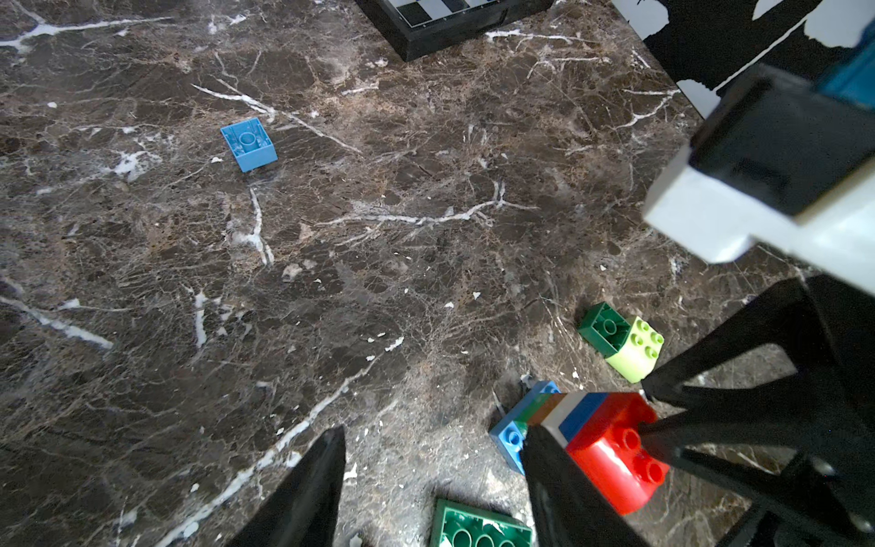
Operator: which way sideways does the red box at (x=627, y=475) need to go in the picture to line up with the gripper?
Robot: left
Operator: To get to the red box at (x=627, y=475) in this view, which way must the blue lego brick at (x=247, y=139) slide, left or right?
Robot: right
Operator: To bring the red box at (x=627, y=475) over to the blue lego brick at (x=247, y=139), does the robot need to move it down or up in the image?
Robot: up
Operator: Would advancing the gripper 0.056 meters along its pointing direction carry the fingertips beyond the point level with the red box at (x=627, y=475)? Answer yes or no.
Robot: yes
